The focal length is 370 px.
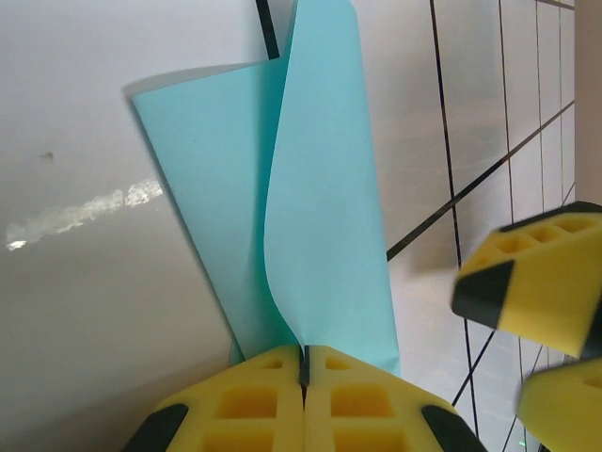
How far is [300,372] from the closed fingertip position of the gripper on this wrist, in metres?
0.020

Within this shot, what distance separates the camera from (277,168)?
3.57 inches

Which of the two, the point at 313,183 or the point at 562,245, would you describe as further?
the point at 562,245

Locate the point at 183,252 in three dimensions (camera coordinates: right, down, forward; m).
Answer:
(-0.024, 0.005, 0.076)

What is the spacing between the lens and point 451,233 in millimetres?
178

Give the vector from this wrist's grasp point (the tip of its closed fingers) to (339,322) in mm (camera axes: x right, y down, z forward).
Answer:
(10, -7, 13)

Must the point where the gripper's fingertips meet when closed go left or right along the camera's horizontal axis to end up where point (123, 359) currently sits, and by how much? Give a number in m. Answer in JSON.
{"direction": "left", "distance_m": 0.034}

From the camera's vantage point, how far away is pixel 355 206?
11.0 cm

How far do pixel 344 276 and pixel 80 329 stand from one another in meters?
0.068

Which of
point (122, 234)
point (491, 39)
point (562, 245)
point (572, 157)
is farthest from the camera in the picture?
point (572, 157)

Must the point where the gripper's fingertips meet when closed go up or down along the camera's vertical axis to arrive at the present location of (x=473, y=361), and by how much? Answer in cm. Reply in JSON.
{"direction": "down", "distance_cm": 4.1}

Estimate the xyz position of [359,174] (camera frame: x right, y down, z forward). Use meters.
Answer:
(0.018, -0.016, 0.111)

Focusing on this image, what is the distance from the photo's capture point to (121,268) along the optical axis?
67 mm

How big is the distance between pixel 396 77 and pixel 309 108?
0.055 meters

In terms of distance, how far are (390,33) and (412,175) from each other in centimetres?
5.2

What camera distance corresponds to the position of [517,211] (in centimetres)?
26.7

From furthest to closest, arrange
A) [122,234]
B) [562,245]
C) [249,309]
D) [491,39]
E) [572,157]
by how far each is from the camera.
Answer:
[572,157], [491,39], [562,245], [249,309], [122,234]

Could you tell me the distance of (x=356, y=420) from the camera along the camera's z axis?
58 mm

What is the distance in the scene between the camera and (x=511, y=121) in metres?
0.246

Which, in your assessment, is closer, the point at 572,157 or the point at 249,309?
the point at 249,309

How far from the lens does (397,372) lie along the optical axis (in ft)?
0.447

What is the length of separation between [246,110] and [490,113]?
182 mm

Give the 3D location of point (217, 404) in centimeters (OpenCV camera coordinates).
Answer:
(-1.4, 3.1, 6.5)

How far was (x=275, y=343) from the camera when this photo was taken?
93mm

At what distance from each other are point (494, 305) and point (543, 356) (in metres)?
0.292

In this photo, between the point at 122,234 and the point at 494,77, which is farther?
the point at 494,77
